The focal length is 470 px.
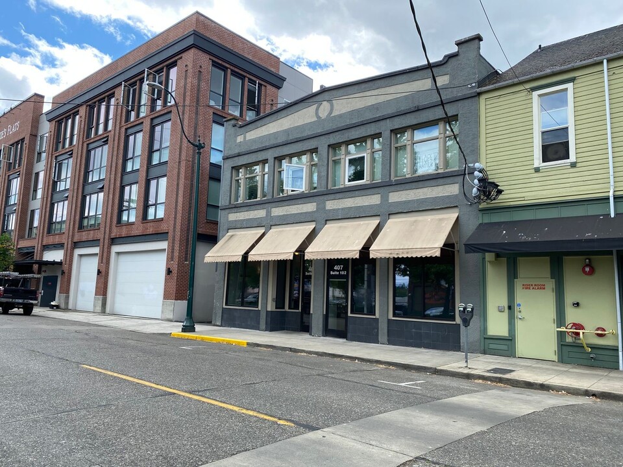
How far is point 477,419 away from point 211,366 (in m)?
5.54

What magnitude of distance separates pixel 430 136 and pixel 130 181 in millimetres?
18969

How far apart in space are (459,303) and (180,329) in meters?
11.3

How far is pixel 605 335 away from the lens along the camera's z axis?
1085cm

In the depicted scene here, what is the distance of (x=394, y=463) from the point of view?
14.6ft

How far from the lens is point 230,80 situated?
26578 mm

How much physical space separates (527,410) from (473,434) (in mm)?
1940

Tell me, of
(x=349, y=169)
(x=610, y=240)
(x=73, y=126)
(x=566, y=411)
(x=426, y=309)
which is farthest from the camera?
(x=73, y=126)

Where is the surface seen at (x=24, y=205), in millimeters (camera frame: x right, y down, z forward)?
(-23082, -2222, 37844)

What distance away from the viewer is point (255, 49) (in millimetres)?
28328

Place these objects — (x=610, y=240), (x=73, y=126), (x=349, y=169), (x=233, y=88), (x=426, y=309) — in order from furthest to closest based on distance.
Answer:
(x=73, y=126)
(x=233, y=88)
(x=349, y=169)
(x=426, y=309)
(x=610, y=240)

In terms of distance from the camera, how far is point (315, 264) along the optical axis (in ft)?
55.3

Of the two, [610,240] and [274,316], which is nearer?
[610,240]

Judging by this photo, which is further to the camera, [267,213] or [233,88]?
[233,88]

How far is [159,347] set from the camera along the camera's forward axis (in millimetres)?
12867

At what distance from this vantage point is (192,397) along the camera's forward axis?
668 centimetres

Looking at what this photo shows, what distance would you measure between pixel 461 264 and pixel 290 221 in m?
7.02

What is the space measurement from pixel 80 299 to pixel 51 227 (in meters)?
7.58

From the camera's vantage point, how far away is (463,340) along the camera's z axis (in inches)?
511

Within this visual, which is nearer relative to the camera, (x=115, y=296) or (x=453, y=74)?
(x=453, y=74)

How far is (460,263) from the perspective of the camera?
1325 centimetres

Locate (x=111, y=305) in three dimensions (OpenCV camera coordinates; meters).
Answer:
(-11.58, 4.19, 27.17)

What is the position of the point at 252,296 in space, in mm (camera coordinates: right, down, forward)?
(-2393, 2552, 19141)
